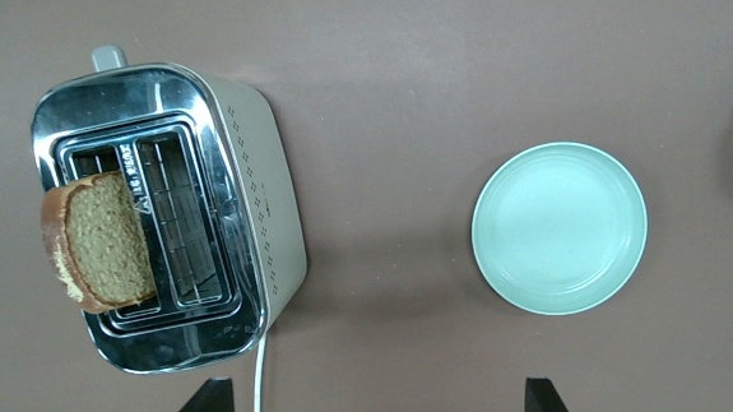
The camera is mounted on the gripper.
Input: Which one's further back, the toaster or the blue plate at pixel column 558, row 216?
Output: The farther one is the blue plate.
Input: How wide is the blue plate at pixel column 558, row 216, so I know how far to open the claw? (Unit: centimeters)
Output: 19.9 centimeters
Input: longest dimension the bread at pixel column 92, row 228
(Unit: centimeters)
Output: 10.1 centimeters or so.
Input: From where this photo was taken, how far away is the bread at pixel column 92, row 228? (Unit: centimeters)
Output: That's 37.1 centimeters.
